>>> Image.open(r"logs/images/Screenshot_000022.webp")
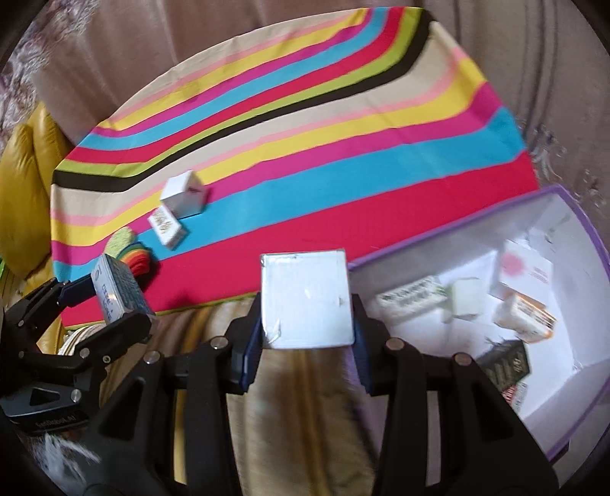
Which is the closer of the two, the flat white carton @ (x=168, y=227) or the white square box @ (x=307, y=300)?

The white square box

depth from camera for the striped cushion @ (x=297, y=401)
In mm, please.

115 millimeters

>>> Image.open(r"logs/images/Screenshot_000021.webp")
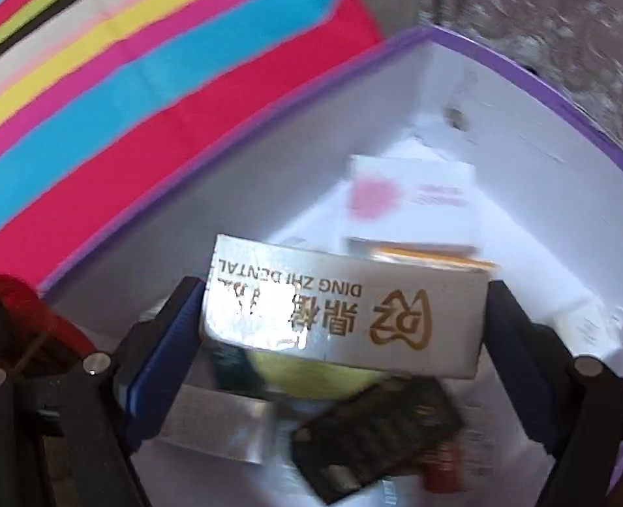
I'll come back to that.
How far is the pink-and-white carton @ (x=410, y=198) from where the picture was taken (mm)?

264 millimeters

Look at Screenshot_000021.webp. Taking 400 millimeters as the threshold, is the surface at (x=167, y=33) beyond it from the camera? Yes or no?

No

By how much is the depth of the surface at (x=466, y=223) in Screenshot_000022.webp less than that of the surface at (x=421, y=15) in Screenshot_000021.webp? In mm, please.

731 millimeters

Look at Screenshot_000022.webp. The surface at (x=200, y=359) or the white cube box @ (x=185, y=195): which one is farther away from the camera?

The white cube box @ (x=185, y=195)

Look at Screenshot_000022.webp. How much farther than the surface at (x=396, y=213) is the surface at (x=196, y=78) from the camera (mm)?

262 millimeters

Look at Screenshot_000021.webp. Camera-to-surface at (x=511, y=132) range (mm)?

239 millimeters

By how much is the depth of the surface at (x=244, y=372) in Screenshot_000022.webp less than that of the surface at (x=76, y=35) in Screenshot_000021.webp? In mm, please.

208 millimeters

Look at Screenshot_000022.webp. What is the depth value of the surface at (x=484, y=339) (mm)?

174 millimeters

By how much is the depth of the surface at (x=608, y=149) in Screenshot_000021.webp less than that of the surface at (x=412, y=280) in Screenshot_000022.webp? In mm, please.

61 millimeters

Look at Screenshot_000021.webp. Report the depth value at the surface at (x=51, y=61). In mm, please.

265 millimeters

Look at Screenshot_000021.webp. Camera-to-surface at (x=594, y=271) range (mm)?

244 millimeters

